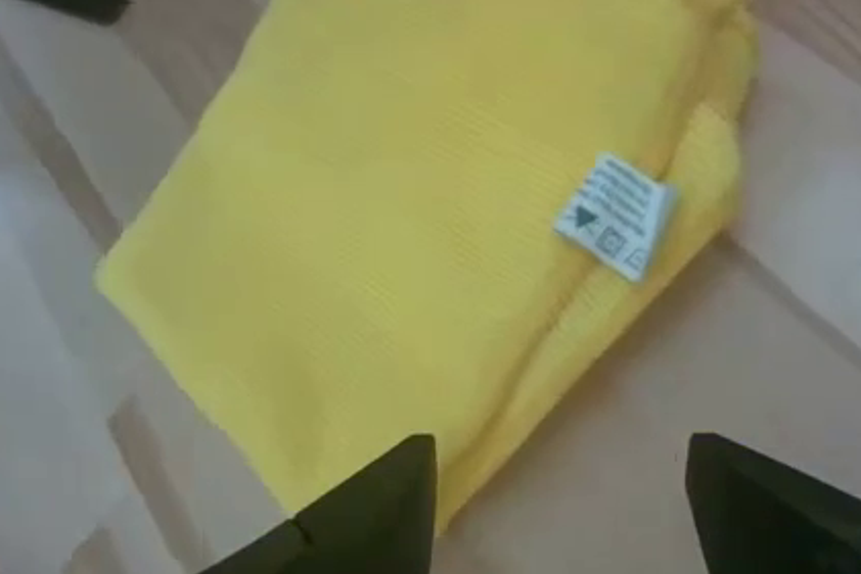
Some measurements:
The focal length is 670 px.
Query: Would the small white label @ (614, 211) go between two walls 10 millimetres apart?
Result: Nope
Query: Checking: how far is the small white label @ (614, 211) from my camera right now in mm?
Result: 144 millimetres
